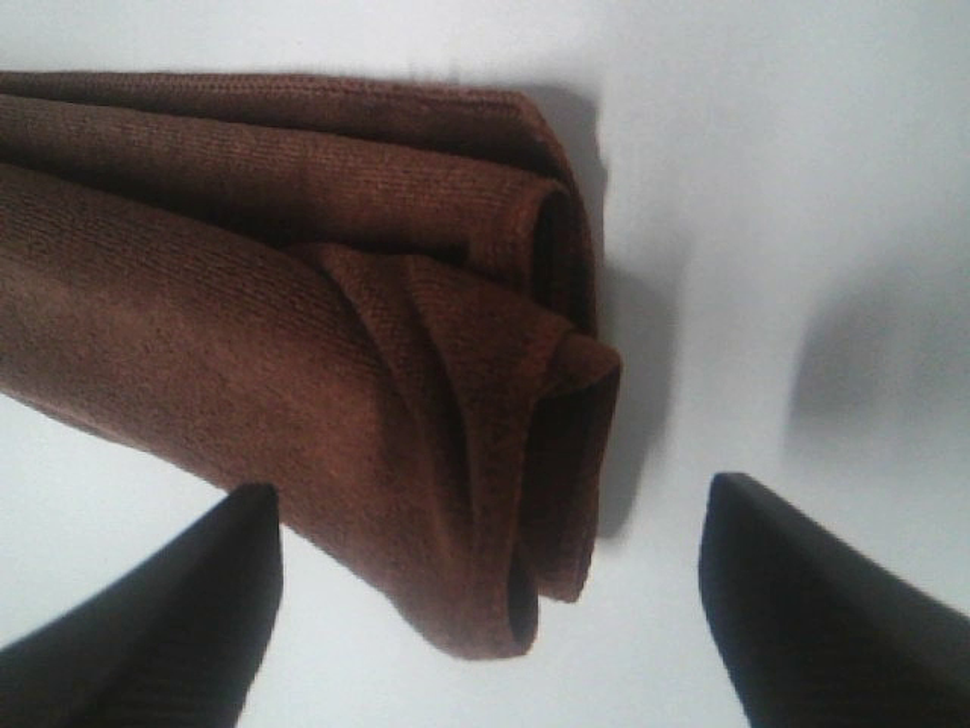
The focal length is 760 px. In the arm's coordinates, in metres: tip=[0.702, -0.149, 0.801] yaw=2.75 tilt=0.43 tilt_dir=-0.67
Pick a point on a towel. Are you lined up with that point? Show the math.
Towel: pixel (311, 287)
Spot straight below the gripper: (505, 511)
Error right in the picture ≈ -0.042 m
Error up in the picture ≈ 0.034 m
Picture right, in the arm's axes = (cos(yaw), sin(yaw)) = (cos(2.75), sin(2.75)) = (-0.924, 0.382)
Picture up, in the arm's axes = (-sin(yaw), cos(yaw)) = (-0.382, -0.924)
Move = error right × picture right + error up × picture up = -0.042 × (-0.924, 0.382) + 0.034 × (-0.382, -0.924) = (0.026, -0.047) m
New position = tip + move = (0.702, -0.149) + (0.026, -0.047) = (0.728, -0.196) m
Distance to move = √(0.026² + (-0.047)²) = 0.054 m
Lined up (within 0.02 m)? 0.054 ≥ 0.02, so no
